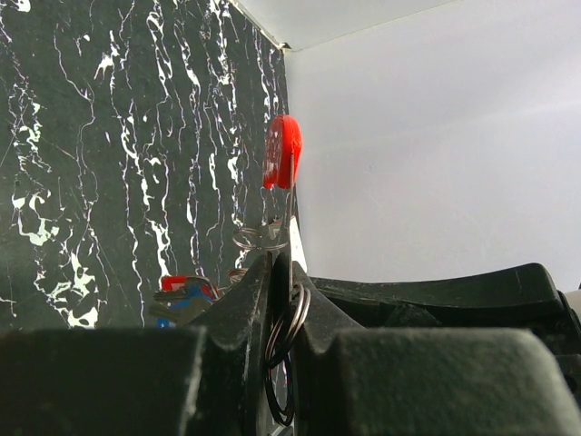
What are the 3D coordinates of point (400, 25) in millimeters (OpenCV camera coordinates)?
(239, -398, 722)

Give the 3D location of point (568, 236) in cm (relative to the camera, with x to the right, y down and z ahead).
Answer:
(47.4, 2.7, 58.5)

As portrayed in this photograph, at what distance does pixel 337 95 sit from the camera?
773 millimetres

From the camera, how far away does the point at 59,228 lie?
0.294 meters

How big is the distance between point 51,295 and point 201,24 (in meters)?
0.419

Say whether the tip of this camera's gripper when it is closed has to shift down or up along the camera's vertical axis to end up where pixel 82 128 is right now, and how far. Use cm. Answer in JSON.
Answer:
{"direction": "up", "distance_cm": 10.3}

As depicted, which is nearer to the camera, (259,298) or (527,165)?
(259,298)

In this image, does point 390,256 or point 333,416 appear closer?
point 333,416

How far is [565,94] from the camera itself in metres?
0.593

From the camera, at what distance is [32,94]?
286 mm

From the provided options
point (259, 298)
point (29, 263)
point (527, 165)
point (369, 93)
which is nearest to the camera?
point (259, 298)

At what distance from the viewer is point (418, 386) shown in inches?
1.20

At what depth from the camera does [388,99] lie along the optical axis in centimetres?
72.5

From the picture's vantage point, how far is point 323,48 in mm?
793

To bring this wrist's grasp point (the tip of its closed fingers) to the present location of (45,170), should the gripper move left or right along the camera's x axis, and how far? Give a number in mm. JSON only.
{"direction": "left", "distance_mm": 194}

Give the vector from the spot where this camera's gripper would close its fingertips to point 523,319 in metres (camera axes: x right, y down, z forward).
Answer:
(0.108, 0.025, 0.006)

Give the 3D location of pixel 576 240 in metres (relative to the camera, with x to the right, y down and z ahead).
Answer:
(0.482, 0.033, 0.580)

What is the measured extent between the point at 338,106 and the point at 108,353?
31.24 inches

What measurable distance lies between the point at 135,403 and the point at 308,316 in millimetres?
58

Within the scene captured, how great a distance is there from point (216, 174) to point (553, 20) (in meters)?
0.635

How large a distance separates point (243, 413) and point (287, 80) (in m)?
0.812

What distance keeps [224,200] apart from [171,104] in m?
0.149

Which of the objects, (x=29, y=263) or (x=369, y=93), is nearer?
(x=29, y=263)

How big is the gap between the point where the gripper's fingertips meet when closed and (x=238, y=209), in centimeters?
40.4

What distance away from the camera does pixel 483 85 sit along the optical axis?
2.130 feet

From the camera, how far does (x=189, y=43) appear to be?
48.1 cm

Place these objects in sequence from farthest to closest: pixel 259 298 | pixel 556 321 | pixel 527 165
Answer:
pixel 527 165 → pixel 556 321 → pixel 259 298
